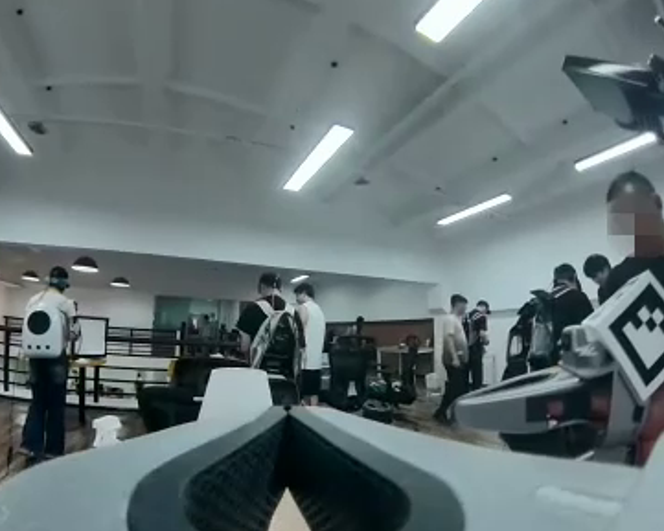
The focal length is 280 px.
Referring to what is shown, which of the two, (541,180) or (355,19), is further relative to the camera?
(541,180)

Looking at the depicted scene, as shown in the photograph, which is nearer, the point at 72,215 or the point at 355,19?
the point at 355,19

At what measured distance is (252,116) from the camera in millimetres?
3043

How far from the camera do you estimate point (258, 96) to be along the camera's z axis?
2754mm

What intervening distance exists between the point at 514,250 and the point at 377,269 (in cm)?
242.7

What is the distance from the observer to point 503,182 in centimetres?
404.7

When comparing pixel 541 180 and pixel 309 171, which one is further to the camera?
pixel 541 180

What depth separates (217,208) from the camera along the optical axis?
150.60 inches

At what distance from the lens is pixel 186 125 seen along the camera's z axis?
3045 mm

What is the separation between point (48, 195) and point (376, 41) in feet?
14.292

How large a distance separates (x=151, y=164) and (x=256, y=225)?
182.4cm

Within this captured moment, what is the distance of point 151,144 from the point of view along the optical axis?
10.465 ft

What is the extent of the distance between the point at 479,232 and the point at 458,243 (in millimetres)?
454

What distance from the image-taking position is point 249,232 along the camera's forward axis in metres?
3.997

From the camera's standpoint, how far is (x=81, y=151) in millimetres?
2877

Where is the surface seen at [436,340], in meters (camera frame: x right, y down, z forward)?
(2.176, 1.529, 5.541)

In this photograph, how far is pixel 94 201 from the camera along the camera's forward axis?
290.9 cm

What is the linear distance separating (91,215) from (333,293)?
472.6 cm

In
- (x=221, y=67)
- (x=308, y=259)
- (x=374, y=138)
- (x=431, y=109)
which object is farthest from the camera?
(x=308, y=259)

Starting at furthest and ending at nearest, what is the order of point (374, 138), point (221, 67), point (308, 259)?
point (308, 259), point (374, 138), point (221, 67)

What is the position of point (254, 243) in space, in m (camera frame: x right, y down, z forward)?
(-1.140, -0.335, 4.004)

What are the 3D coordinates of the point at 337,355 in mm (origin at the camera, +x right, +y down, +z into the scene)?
(74, 989, 2976)

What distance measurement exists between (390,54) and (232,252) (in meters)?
3.098
